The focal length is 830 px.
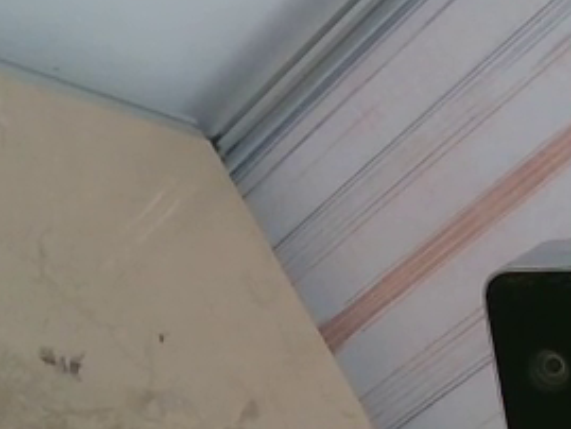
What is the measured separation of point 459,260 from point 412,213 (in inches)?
2.75

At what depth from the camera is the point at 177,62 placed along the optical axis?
91.6cm

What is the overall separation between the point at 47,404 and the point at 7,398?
1.01 inches

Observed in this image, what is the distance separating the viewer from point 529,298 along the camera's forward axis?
149 mm

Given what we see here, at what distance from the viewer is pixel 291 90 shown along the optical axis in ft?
3.023

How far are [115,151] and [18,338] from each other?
0.264 meters

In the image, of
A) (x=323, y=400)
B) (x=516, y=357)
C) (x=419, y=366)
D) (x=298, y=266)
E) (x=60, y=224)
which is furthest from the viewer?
(x=298, y=266)

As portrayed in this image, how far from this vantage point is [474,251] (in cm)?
78.0

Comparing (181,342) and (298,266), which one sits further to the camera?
(298,266)

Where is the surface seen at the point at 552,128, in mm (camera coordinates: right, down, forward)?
(246, -79, 754)

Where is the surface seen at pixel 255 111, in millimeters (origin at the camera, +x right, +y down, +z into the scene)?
(-31, -112, 943)

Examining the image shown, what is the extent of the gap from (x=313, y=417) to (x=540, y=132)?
33.4 centimetres

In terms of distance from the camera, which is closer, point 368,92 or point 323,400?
point 323,400

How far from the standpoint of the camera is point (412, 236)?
81.9 cm

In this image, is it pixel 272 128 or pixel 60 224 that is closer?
pixel 60 224

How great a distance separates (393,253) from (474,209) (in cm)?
9.5

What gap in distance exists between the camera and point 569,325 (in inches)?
5.75

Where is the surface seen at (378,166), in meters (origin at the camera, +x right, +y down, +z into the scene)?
(0.097, -0.048, 0.851)

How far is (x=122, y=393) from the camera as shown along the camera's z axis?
0.532m

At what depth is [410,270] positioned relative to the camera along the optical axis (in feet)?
2.674

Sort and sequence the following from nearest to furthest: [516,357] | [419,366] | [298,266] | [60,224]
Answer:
[516,357] < [60,224] < [419,366] < [298,266]

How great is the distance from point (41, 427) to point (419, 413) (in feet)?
1.387

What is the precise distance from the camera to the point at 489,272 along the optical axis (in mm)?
768
